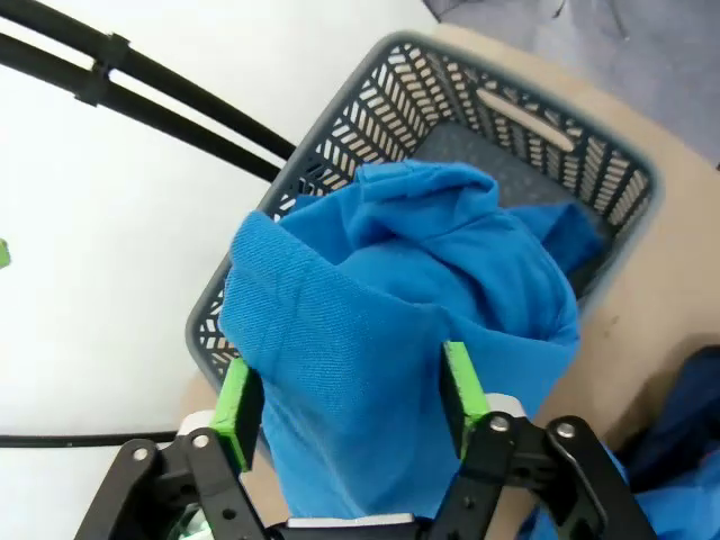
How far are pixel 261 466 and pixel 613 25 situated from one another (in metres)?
1.64

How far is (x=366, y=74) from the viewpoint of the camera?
0.28 m

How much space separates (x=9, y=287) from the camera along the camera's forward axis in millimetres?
530

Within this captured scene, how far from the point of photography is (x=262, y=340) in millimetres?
126

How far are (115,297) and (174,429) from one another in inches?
24.67

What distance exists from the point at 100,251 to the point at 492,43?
67.8cm

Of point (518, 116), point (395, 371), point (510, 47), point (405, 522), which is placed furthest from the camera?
point (510, 47)

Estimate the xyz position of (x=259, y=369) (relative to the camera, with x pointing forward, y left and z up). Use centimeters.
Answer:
(12.8, 3.3, -2.9)

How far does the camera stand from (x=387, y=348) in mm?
125

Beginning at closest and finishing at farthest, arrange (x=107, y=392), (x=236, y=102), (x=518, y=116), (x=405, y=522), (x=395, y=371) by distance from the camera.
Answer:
(x=405, y=522), (x=395, y=371), (x=518, y=116), (x=236, y=102), (x=107, y=392)

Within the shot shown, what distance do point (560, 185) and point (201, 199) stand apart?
613mm

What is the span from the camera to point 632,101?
1.03m

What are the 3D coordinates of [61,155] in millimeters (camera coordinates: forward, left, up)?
(477, 445, 184)

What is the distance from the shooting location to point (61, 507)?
833mm

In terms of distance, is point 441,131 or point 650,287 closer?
point 650,287

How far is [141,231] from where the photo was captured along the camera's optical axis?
65.9 centimetres

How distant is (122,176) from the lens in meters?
0.57

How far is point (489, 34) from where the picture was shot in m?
1.30

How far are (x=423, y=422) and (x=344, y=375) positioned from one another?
42 millimetres

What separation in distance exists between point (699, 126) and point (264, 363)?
143.8 centimetres

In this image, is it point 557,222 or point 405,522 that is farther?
point 557,222

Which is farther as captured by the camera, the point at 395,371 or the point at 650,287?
the point at 650,287

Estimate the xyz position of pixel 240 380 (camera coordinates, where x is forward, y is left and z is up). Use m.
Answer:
(0.120, 0.037, -0.031)
